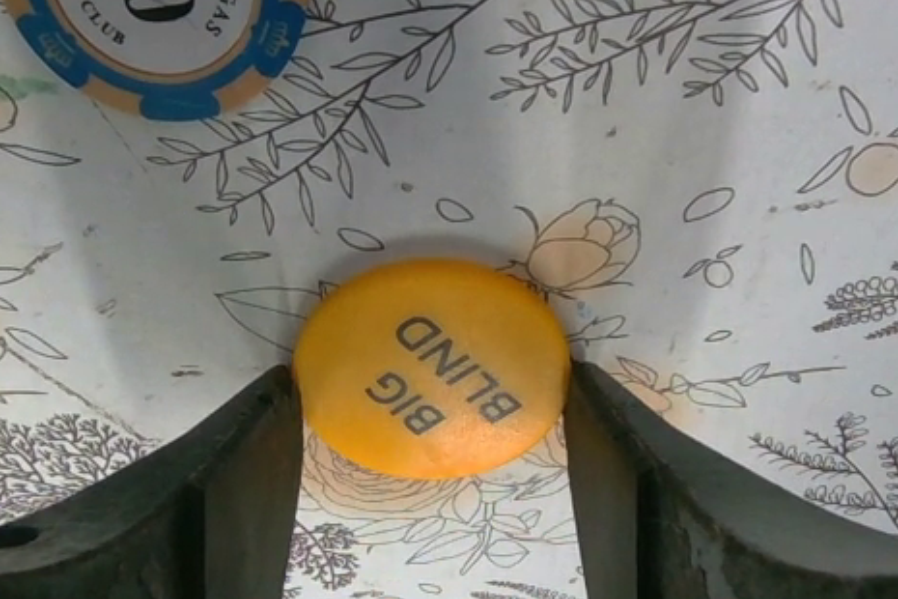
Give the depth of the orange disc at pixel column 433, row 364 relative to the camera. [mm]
Approx. 140 millimeters
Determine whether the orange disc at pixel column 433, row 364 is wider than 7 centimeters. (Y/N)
N
